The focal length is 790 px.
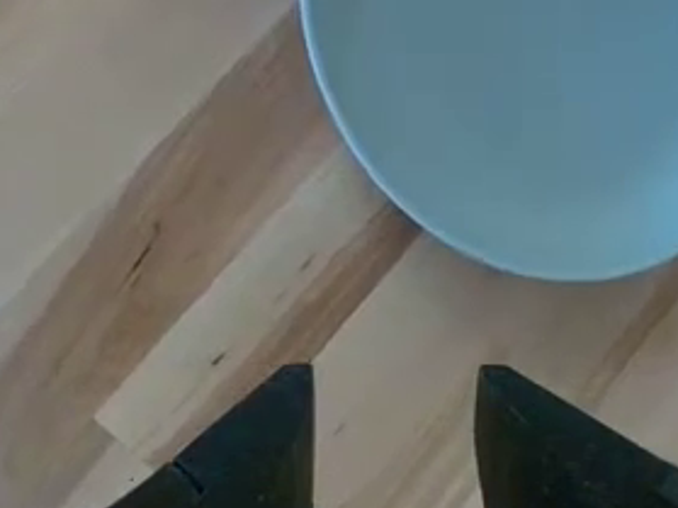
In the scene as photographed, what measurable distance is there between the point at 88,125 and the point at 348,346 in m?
0.115

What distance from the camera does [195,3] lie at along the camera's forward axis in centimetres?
26.6

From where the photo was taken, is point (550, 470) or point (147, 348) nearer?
point (550, 470)

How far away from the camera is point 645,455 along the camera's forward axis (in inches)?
3.05

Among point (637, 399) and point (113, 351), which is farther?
point (637, 399)

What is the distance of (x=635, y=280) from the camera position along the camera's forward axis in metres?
0.312

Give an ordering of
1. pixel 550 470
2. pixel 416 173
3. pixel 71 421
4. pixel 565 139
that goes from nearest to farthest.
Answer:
pixel 550 470 < pixel 71 421 < pixel 416 173 < pixel 565 139

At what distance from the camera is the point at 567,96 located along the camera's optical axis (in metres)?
0.302

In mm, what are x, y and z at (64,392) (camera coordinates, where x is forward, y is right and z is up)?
(252, -89, -45)

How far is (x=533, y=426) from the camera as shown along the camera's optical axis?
8.5cm

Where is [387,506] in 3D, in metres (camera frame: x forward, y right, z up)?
(0.281, 0.017, -0.091)

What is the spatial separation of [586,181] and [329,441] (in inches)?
5.46

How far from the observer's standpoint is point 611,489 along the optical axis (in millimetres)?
70

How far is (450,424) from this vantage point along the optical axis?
288 millimetres

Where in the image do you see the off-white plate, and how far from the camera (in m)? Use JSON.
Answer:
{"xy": [552, 40], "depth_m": 0.301}

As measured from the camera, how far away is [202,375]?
0.264m

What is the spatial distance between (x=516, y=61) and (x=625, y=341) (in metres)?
0.117

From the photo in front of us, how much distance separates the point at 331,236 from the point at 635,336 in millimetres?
130
